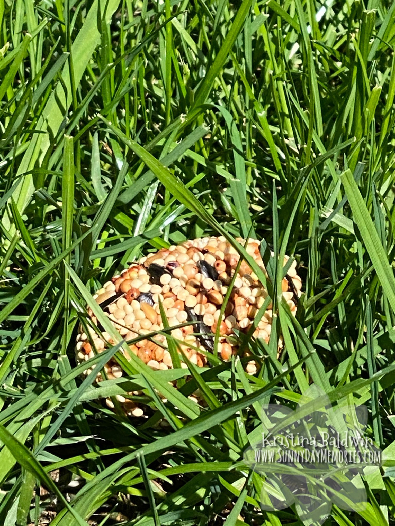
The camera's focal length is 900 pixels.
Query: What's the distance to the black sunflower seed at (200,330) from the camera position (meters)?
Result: Approximately 0.177 m.
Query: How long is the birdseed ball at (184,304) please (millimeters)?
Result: 47 mm, roughly.
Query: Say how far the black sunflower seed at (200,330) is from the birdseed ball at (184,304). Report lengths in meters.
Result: That's roughly 0.006 m.
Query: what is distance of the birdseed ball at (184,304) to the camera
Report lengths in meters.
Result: Roughly 0.178 m.
